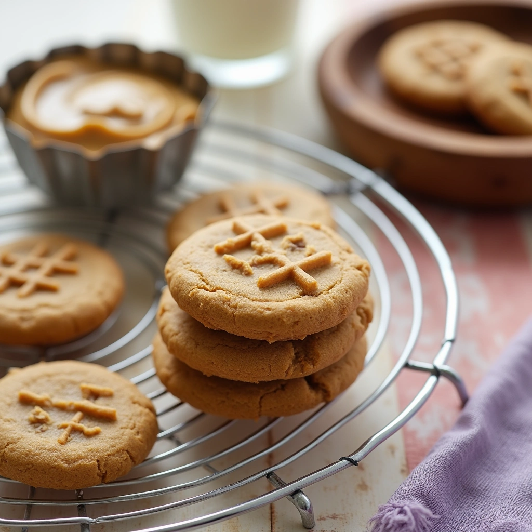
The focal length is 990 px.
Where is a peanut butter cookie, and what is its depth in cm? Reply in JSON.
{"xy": [256, 352], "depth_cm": 31.3}
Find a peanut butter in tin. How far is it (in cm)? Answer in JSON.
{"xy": [101, 104], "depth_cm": 41.0}
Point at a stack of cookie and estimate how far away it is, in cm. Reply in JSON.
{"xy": [262, 317], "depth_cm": 30.4}
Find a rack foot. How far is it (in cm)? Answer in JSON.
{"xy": [444, 373], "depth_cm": 34.0}
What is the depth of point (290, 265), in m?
0.316
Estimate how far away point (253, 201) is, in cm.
40.2
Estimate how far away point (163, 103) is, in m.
0.418
